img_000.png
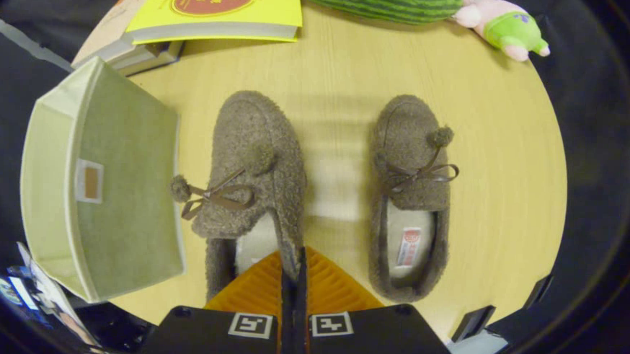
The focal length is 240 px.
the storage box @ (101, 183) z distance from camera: 5.8 in
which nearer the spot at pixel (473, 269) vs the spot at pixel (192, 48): the spot at pixel (473, 269)
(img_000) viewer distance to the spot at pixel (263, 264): 4.9 in
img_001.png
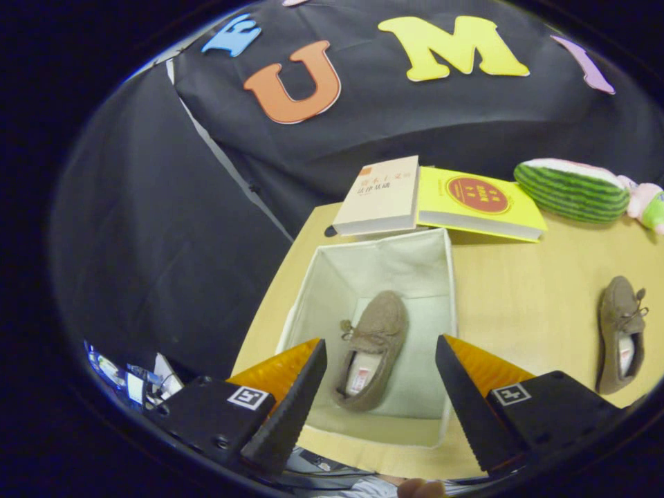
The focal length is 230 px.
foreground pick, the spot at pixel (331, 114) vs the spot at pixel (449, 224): the spot at pixel (449, 224)
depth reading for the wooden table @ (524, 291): 10.7 in
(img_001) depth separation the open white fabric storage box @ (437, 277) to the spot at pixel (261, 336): 7.0 in
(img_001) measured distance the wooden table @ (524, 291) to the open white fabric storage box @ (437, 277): 6.6 in
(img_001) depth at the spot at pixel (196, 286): 31.1 in
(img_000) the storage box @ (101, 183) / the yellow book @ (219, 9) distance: 12.4 in
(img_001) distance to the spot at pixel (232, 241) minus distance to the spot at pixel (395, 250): 23.7 in
